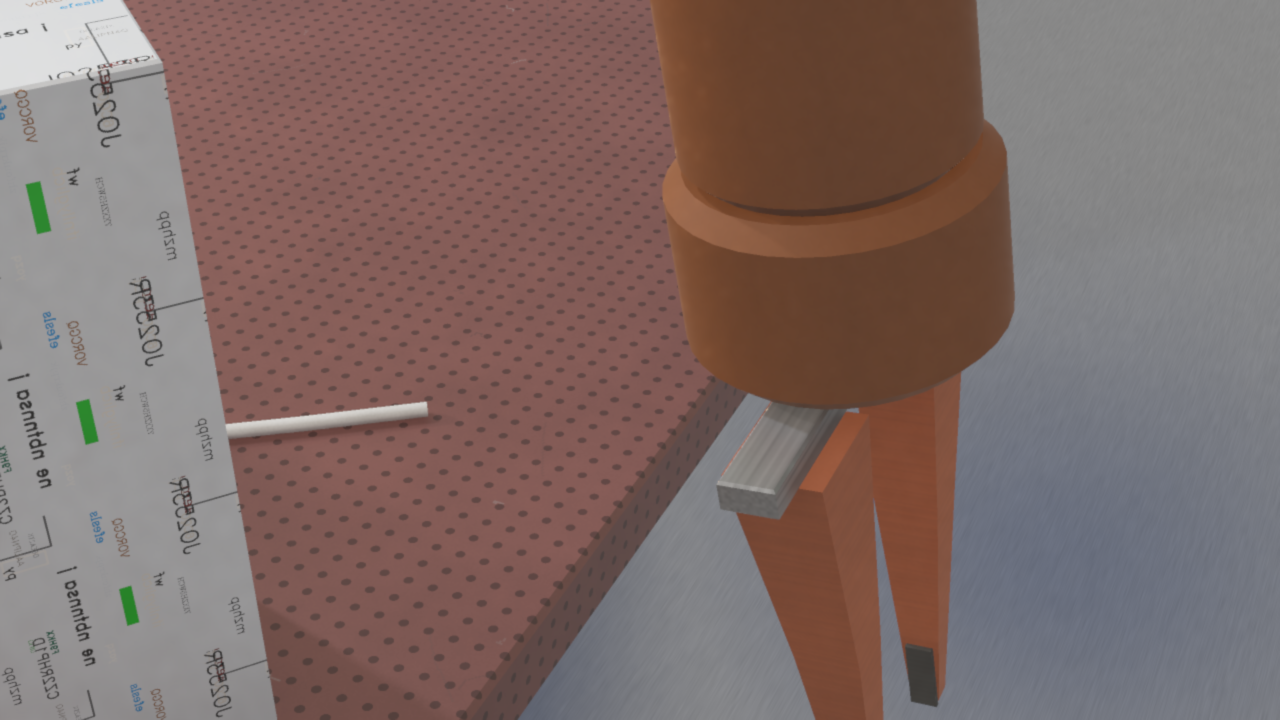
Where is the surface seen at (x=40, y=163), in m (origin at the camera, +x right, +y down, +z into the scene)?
(-0.129, -0.042, 0.394)

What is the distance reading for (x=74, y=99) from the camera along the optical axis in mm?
390

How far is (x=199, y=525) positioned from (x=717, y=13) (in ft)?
0.814

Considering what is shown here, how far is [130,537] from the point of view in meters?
0.455

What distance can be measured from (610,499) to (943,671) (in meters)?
0.216

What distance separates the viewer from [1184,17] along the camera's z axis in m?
2.729

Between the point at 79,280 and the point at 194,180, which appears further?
the point at 194,180

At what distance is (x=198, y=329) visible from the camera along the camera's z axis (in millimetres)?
433

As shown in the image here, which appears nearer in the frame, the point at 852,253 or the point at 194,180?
the point at 852,253

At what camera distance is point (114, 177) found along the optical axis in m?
0.404

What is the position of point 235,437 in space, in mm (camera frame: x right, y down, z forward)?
(-137, 26, 618)

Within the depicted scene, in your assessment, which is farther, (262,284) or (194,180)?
(194,180)

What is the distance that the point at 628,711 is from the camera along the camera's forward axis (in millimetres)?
1567

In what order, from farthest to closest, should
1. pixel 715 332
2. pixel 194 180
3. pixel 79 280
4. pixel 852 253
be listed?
1. pixel 194 180
2. pixel 79 280
3. pixel 715 332
4. pixel 852 253

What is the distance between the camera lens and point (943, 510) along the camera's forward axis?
0.363 meters

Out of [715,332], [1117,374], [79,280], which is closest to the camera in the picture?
[715,332]

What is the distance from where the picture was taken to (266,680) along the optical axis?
499 mm

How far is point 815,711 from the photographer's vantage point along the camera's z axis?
0.344 m

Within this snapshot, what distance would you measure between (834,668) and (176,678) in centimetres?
22.1

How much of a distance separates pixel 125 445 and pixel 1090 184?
2013mm

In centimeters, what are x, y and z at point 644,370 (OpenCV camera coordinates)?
(0.2, 0.4, 65.0)

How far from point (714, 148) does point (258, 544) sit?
1.089 feet
